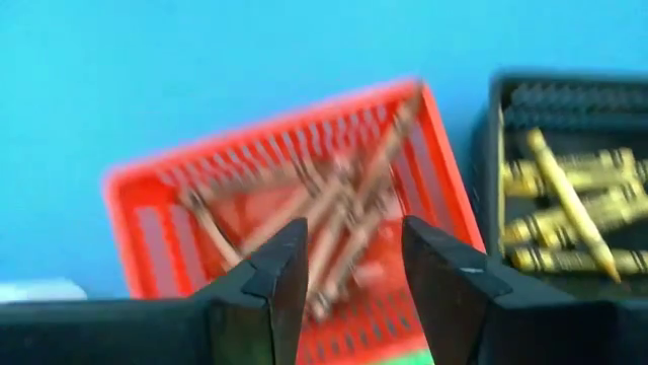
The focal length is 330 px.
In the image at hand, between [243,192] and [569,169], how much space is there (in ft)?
0.637

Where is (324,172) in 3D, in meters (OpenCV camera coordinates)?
(0.002, -0.006, 0.197)

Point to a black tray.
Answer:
(506,113)

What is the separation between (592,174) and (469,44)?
0.109 metres

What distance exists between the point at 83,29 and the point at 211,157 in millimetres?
146

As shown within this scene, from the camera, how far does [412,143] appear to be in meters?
0.169

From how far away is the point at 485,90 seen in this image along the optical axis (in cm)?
21.1

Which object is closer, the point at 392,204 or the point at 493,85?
the point at 493,85

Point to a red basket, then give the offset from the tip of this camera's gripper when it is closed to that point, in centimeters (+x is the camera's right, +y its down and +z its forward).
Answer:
(143, 193), offset (-9.7, -1.3, 5.1)

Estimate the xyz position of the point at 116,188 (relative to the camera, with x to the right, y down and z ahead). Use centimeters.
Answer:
(-9.1, 0.3, 14.6)

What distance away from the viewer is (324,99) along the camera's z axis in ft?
0.690

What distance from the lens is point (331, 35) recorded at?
0.703 feet

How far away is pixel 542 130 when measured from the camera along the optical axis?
0.646 feet

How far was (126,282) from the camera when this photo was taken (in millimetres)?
200

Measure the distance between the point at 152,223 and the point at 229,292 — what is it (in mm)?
119

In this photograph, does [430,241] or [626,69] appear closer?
[430,241]

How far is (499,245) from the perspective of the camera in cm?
15.0

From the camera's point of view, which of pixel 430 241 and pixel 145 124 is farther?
pixel 145 124

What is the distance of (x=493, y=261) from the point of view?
74 millimetres
